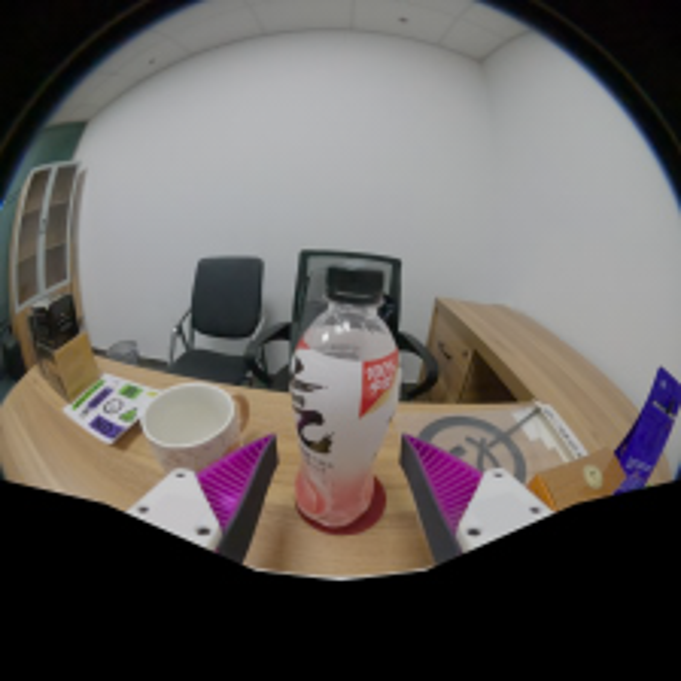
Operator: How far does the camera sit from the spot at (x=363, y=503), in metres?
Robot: 0.187 m.
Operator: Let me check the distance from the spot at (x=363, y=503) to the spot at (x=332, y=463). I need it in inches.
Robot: 2.8 in.
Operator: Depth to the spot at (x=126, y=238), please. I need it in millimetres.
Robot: 1275 mm.
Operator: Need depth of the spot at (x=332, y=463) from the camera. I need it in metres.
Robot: 0.151 m.
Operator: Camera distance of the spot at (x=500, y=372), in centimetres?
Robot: 54.6 cm.
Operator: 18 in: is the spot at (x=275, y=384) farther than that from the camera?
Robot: Yes.
